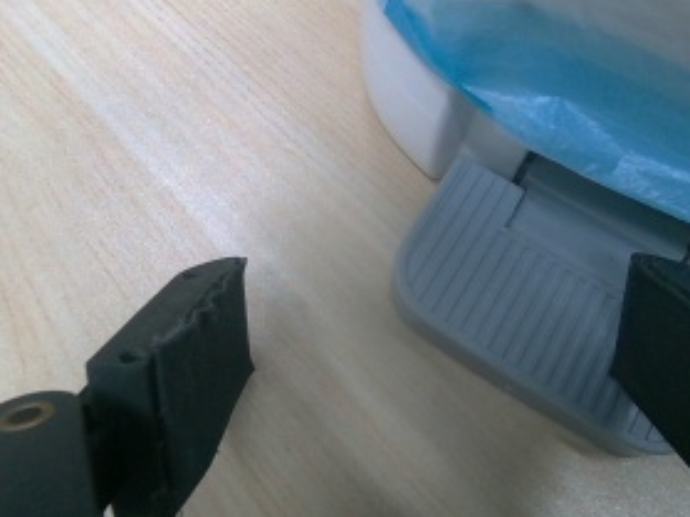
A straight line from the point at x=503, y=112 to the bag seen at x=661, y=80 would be 25 millimeters long.
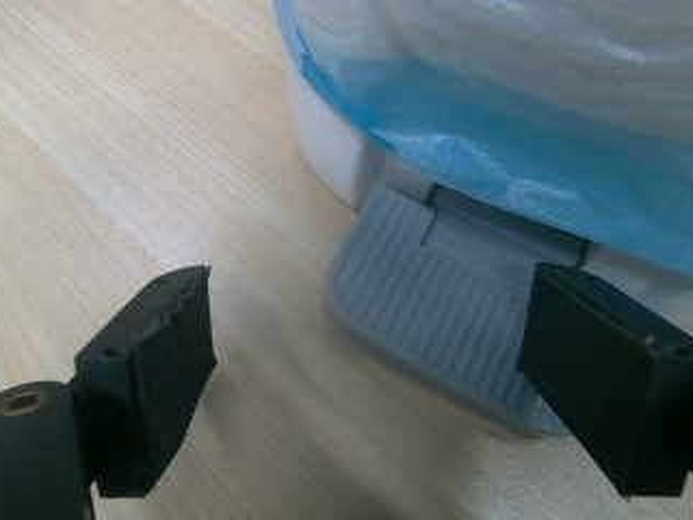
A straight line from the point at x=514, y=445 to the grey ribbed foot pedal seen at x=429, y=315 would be 42 millimeters long.
